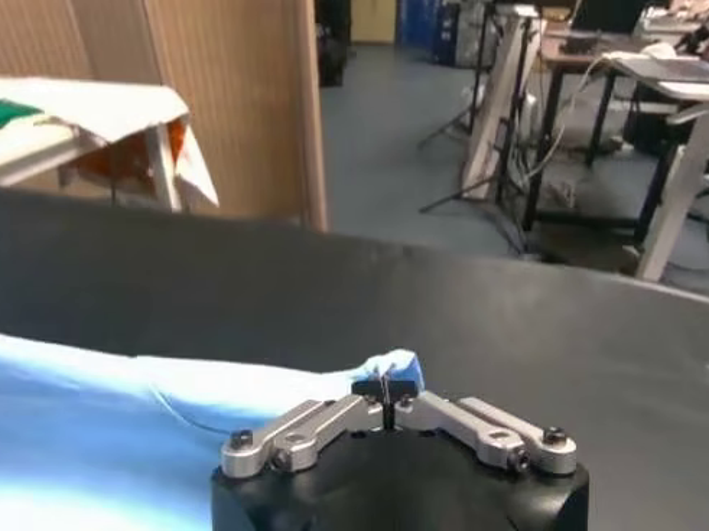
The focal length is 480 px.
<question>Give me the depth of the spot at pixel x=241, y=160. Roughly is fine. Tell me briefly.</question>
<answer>Maybe 194 cm.</answer>
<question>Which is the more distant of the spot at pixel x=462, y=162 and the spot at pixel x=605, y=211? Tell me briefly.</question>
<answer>That would be the spot at pixel x=462, y=162.</answer>
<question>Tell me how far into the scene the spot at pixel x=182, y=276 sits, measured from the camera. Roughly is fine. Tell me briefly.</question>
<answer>The camera is 45 cm from the spot at pixel x=182, y=276.</answer>
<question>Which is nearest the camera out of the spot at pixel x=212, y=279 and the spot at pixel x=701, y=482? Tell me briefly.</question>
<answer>The spot at pixel x=701, y=482 is closer to the camera.</answer>
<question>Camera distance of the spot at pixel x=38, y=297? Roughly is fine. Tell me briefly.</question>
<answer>It's roughly 42 cm from the lens.</answer>
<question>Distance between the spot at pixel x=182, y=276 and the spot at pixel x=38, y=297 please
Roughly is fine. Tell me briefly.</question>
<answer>12 cm or so.</answer>
